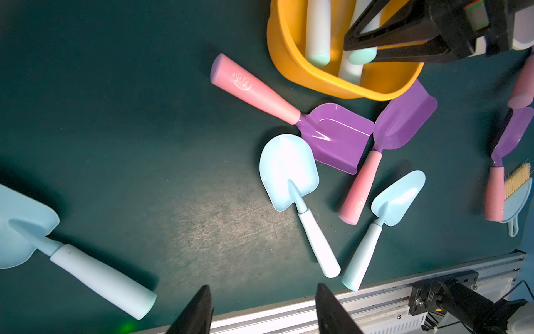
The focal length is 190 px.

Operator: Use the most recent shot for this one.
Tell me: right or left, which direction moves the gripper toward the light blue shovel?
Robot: right
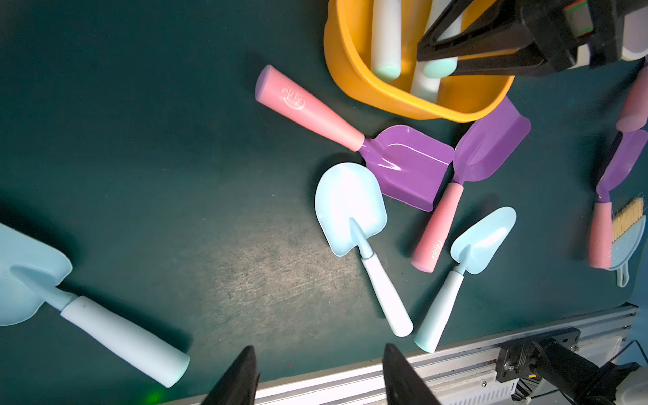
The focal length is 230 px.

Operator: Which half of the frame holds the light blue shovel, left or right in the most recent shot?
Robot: right
